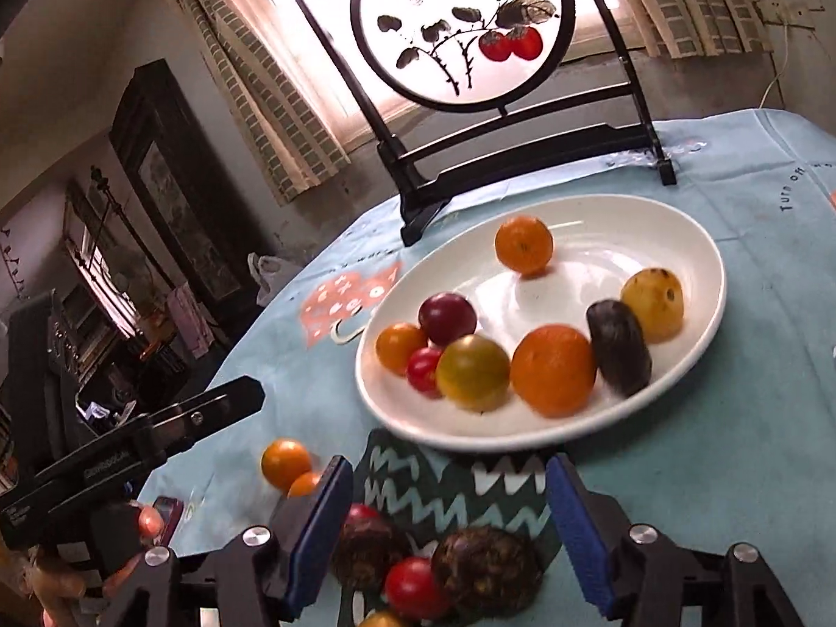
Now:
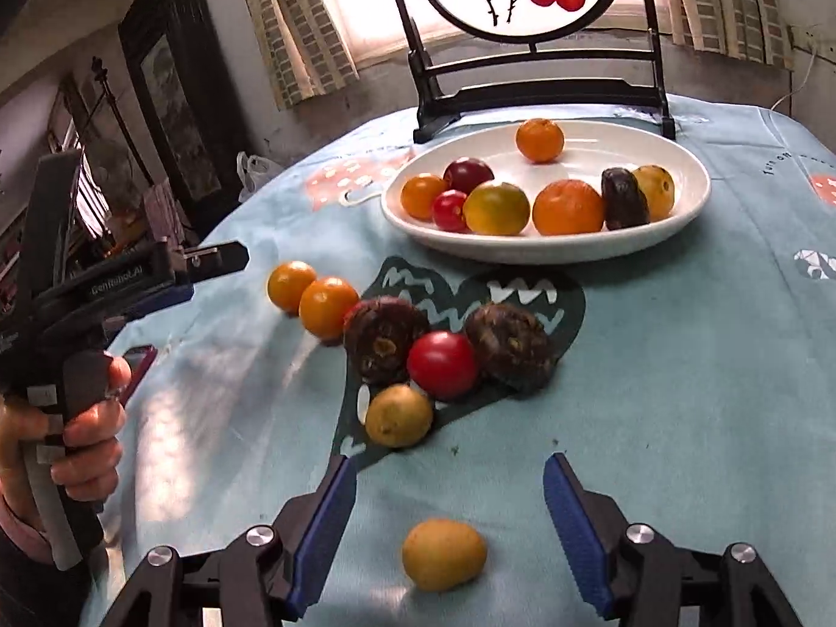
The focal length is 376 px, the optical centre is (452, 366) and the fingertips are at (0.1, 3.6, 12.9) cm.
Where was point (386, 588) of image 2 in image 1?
out of view
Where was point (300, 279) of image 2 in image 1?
[290, 462]
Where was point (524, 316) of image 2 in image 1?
[495, 547]
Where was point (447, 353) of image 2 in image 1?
[419, 586]
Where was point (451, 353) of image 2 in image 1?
[423, 585]
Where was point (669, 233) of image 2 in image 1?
[676, 377]
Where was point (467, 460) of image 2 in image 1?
out of view
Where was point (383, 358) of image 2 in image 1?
[365, 579]
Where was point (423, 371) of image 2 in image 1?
[400, 601]
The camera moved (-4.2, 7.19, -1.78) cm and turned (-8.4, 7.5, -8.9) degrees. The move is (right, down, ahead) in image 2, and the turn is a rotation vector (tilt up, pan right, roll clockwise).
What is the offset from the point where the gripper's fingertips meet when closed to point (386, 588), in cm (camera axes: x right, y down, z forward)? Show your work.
Same point in image 1: out of view, so can't triangulate
Estimated depth ≈ 12.0 cm
Right of the camera ≈ -2.4 cm
Down from the camera ≈ 8.2 cm
Offset = (right, down, depth) - fingertips = (-2.4, 8.2, 12.0) - (0.1, 3.6, 12.9) = (-2.5, 4.6, -0.9) cm
Is that point where the fingertips would close? no
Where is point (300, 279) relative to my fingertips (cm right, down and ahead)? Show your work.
Same point in image 1: (290, 462)
Lens distortion: too large to triangulate
Estimated depth ≈ 23.8 cm
Right of the camera ≈ -10.4 cm
Down from the camera ≈ -6.0 cm
Offset = (right, down, depth) - fingertips = (-10.4, -6.0, 23.8) - (0.1, 3.6, 12.9) = (-10.5, -9.6, 10.9) cm
Is that point where the fingertips would close? no
